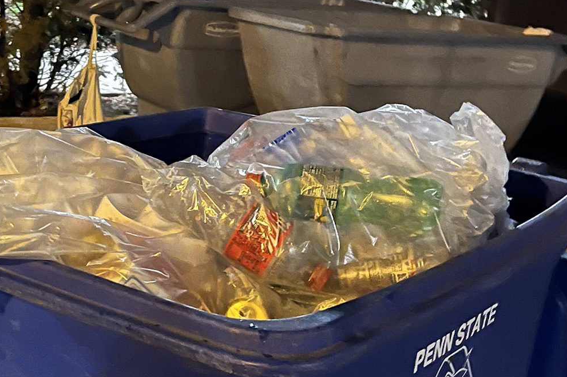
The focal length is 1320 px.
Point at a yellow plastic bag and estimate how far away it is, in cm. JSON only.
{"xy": [82, 92], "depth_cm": 377.4}
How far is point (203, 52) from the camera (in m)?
4.77
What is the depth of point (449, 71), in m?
4.36
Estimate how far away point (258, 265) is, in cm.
150.6
